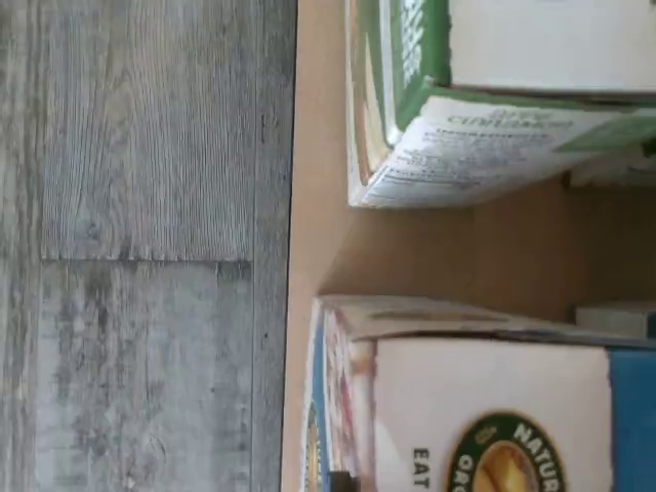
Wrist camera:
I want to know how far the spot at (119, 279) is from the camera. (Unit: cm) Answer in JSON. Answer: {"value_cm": 38.9}
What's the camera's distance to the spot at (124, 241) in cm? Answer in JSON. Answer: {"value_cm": 39.0}
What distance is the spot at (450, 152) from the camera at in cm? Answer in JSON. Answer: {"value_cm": 15.9}
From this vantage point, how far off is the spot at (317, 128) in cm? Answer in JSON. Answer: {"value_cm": 31.5}
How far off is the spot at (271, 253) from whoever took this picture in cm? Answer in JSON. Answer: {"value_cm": 39.1}
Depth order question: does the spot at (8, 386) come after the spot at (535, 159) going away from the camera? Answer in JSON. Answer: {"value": true}
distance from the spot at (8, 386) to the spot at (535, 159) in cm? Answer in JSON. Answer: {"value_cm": 35.4}
